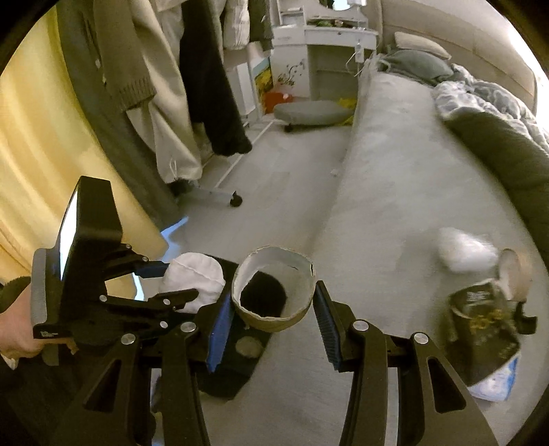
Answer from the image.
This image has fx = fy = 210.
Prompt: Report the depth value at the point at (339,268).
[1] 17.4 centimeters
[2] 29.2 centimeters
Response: 1

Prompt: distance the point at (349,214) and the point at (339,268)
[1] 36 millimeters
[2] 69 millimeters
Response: 2

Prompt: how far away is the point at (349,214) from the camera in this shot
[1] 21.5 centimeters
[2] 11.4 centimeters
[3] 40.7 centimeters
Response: 1

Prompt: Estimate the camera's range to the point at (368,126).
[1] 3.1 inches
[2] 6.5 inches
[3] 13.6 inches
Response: 3

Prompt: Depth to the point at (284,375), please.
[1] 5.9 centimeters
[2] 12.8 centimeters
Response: 2

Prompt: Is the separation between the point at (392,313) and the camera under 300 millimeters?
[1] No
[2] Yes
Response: 2

